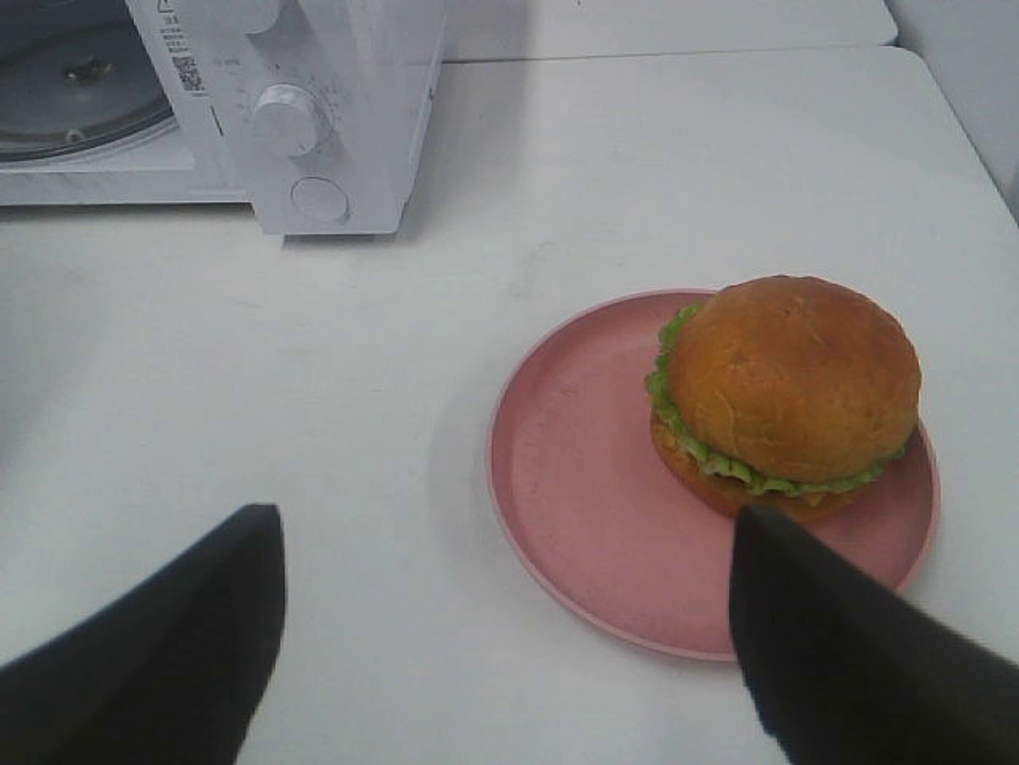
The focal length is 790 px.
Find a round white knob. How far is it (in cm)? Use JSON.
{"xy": [292, 126], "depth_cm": 45.1}
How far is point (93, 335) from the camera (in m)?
0.51
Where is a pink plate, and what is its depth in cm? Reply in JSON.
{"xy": [607, 529], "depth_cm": 38.7}
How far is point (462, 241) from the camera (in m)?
0.55
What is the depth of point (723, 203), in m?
0.55
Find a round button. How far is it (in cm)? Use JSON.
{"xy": [316, 198], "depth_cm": 51.0}
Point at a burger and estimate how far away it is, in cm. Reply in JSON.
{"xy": [784, 383], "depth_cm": 32.4}
